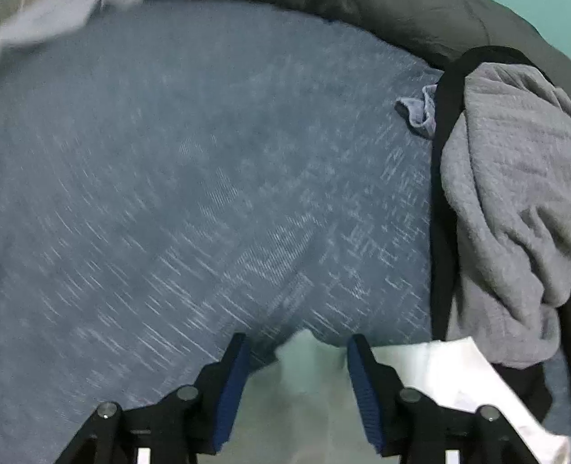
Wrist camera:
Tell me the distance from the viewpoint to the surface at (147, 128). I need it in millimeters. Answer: The distance from the camera to the surface at (147, 128) comes out to 208 millimeters.
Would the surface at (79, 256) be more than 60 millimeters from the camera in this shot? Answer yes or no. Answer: Yes
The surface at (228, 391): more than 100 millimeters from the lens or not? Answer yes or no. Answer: No
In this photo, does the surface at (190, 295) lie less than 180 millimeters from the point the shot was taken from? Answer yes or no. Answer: Yes
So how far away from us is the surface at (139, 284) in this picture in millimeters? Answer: Measured from the camera, the surface at (139, 284) is 140 millimeters away.
